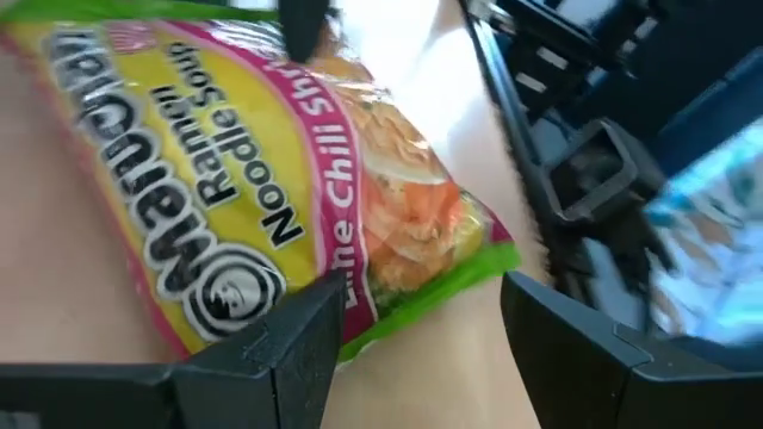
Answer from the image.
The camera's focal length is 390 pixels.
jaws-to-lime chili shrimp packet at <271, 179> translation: Left by 0.04m, up by 0.03m, forward by 0.00m
